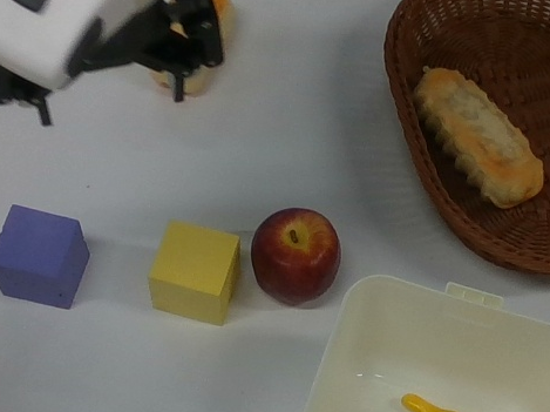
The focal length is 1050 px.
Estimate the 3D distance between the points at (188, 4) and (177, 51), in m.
0.054
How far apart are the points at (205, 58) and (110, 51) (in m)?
0.099
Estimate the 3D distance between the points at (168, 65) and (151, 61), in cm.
1.3
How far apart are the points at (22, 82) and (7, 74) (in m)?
0.030
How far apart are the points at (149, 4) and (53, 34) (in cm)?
7.9
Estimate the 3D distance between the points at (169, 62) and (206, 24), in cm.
4.1
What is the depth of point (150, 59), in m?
0.661
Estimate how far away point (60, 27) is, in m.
0.522
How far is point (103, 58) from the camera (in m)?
0.606
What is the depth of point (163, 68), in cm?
67.5
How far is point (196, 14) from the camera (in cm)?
64.5
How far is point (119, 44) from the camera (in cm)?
59.7
